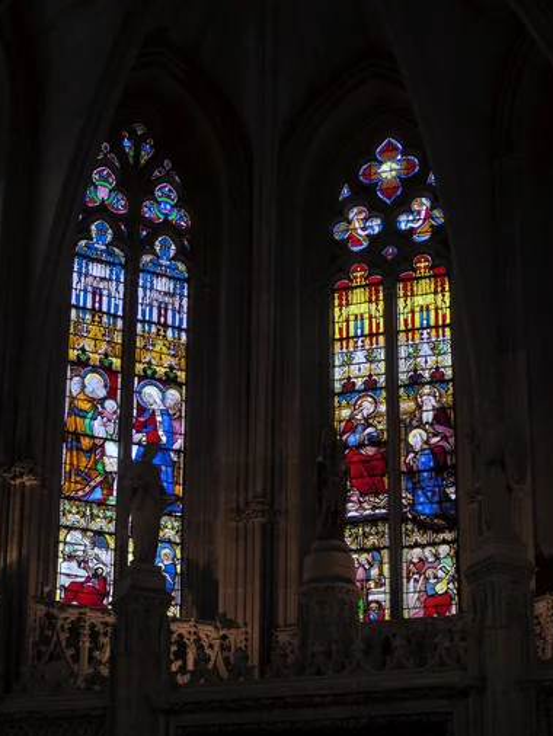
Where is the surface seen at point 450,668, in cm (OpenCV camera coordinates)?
(166, 287, 1664)

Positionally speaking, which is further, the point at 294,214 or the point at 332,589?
the point at 294,214

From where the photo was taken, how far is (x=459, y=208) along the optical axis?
2180 cm

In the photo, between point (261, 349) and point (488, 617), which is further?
point (261, 349)

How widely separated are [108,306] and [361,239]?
3.70 metres

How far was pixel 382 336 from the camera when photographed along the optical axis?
2369 centimetres

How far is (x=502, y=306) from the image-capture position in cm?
2204

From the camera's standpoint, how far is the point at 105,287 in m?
23.7

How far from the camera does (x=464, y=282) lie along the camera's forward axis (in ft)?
71.2

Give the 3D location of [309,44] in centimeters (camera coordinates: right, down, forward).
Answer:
(45, -445, 2404)

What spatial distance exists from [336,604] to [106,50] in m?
7.91

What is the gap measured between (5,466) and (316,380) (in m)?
4.67

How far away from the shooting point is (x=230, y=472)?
22578 mm

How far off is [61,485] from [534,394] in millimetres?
6034

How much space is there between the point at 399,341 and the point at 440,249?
4.69 feet

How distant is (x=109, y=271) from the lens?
2381 centimetres

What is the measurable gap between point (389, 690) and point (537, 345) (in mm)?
6696

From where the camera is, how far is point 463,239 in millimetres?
21706

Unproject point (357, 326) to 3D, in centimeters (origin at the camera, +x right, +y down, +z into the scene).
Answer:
(111, -57, 2392)

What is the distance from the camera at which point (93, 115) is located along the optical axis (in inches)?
867

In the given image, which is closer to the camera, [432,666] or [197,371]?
[432,666]
